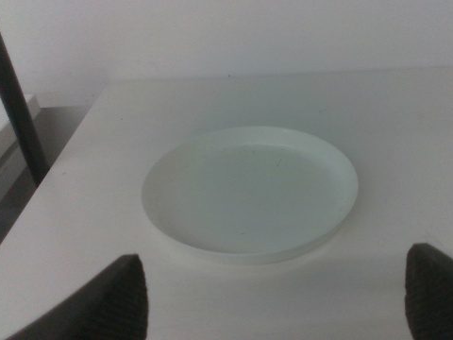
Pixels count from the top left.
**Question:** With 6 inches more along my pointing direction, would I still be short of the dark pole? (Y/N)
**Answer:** Y

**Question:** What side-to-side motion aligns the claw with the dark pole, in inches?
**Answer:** Left: 9.0 inches

